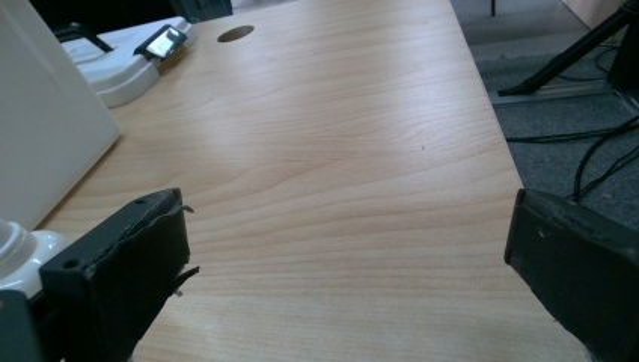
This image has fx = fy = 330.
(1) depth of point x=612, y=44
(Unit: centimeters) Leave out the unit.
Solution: 128.7
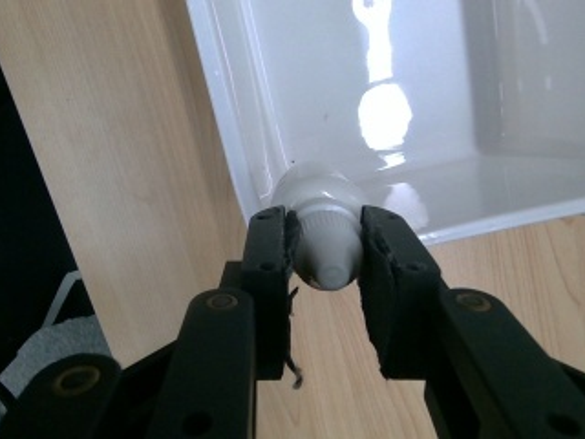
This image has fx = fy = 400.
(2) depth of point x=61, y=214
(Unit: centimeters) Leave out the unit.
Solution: 27.3
